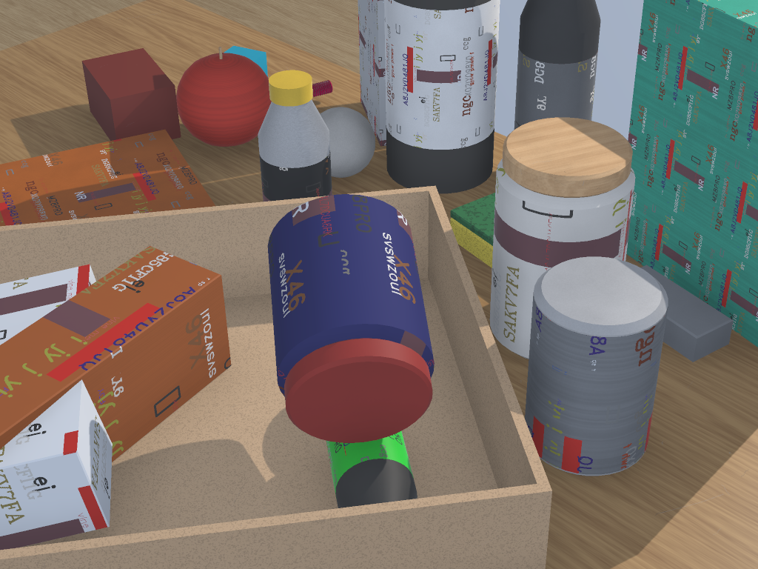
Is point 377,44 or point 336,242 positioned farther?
point 377,44

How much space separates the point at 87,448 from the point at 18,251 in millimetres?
211

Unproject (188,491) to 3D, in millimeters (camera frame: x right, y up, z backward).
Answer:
(-110, -119, -706)

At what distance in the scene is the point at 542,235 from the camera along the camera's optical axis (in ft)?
2.432

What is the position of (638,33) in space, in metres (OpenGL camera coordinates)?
(0.283, 0.274, -1.338)

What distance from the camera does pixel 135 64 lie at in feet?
3.527

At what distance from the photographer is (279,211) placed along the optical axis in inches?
32.68

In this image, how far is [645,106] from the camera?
83.5cm

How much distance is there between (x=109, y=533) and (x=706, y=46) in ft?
1.523

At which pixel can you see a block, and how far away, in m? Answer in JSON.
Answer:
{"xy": [131, 95], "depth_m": 1.025}

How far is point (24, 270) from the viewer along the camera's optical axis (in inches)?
32.50

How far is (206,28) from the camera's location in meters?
1.261

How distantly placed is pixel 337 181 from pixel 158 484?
1.191 feet

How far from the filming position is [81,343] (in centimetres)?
70.3

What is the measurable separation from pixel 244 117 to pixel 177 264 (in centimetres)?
27.4

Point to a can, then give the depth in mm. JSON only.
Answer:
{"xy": [594, 364], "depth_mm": 664}

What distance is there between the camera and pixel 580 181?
2.361ft

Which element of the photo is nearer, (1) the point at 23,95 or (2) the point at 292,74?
(2) the point at 292,74

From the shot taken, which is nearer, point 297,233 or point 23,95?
point 297,233
